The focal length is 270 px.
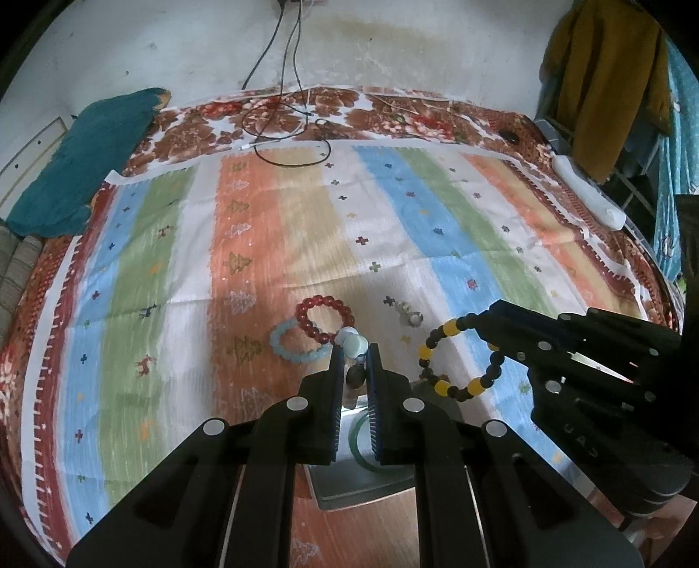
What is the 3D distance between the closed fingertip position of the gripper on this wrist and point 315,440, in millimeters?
65

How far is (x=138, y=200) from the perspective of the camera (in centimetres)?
41.6

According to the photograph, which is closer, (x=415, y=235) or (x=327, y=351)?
(x=327, y=351)

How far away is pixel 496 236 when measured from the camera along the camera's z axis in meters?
0.467

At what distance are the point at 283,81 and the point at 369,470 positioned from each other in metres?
1.034

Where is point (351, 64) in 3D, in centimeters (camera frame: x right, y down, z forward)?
(-0.7, -77.2, 69.2)

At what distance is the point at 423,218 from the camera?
0.462 metres

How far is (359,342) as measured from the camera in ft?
0.370

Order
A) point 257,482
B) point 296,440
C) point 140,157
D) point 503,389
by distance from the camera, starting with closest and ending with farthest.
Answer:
1. point 257,482
2. point 296,440
3. point 503,389
4. point 140,157

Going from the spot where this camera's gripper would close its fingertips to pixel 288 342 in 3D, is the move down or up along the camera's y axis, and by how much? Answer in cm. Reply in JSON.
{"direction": "down", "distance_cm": 2.7}

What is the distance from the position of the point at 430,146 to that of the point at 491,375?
2.354 feet

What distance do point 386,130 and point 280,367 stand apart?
0.716 meters

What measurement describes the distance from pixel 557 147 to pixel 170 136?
1.476 meters

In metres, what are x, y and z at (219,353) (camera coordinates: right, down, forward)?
(-0.153, 0.073, 0.271)

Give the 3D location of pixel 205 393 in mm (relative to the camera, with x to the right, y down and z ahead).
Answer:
(-158, 113, 240)

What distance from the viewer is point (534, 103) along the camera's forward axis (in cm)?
86.4

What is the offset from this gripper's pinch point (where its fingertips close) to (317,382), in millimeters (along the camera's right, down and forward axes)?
(-13, -1, -38)

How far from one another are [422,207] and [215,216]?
1.227 feet

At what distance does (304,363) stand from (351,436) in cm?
9.4

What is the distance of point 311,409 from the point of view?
0.251ft

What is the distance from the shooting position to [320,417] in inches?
2.96

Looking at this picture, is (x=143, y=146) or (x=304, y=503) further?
(x=143, y=146)

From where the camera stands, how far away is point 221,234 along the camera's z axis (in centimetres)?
37.8

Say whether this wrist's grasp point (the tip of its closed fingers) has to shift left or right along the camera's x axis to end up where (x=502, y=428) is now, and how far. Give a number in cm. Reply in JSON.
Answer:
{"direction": "right", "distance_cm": 4.4}

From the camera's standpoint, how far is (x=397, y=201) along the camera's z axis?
0.483 m

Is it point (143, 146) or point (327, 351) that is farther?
point (143, 146)

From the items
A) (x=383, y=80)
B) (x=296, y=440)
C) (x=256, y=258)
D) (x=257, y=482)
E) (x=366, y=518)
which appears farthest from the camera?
(x=383, y=80)
